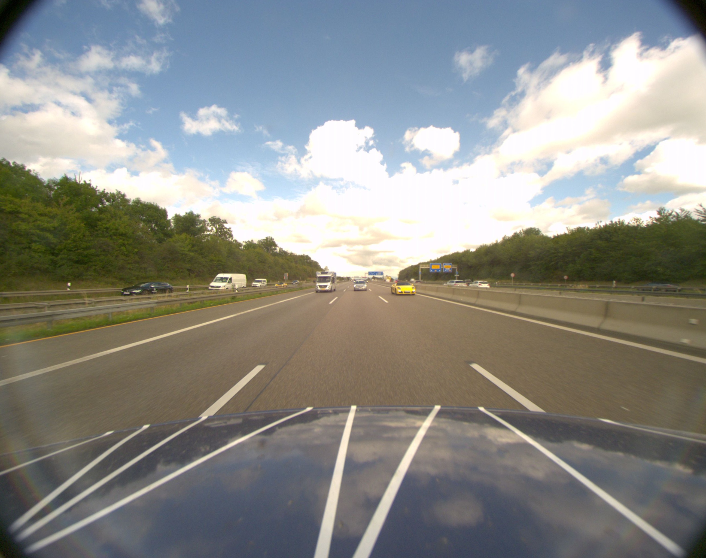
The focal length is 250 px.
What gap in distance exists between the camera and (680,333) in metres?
5.10

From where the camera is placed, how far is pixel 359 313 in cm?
1222

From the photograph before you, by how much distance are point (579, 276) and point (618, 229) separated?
11.0m

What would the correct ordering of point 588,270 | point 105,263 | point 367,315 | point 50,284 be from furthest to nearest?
point 588,270, point 105,263, point 50,284, point 367,315

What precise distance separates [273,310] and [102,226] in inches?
1149

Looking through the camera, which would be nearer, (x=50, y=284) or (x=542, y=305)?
(x=542, y=305)

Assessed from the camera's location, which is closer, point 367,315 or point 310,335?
point 310,335

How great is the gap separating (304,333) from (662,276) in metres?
58.3

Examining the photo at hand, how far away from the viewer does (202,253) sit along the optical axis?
45.7 meters

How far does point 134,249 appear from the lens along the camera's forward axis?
31.1m

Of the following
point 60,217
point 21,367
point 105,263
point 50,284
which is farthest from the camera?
point 105,263

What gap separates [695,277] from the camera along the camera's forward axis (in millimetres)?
35809

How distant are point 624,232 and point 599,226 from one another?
25.4 ft

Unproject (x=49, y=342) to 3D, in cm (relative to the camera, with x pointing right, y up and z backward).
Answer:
(-926, -183, -753)

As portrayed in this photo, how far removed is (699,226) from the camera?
34.5m

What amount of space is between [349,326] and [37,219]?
30479 millimetres

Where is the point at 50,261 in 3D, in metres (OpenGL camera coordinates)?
(-25.76, 1.71, -20.99)

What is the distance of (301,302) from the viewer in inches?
736

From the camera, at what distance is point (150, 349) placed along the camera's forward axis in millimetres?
6354

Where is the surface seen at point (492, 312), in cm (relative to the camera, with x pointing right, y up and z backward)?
(649, -142, -1164)

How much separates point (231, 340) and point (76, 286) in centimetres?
2663

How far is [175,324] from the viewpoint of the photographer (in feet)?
33.0

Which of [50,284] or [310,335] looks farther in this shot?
[50,284]
